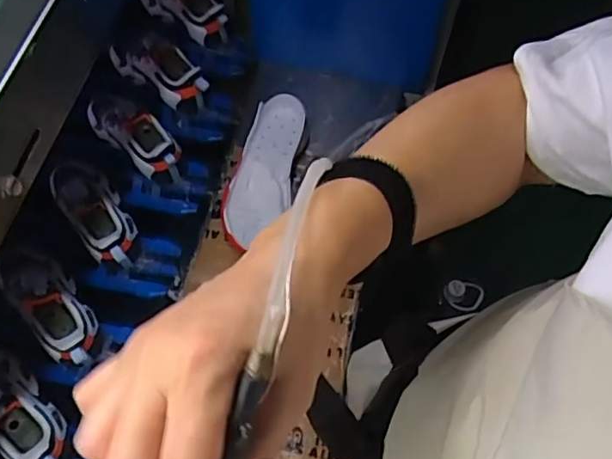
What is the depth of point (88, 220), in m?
0.71
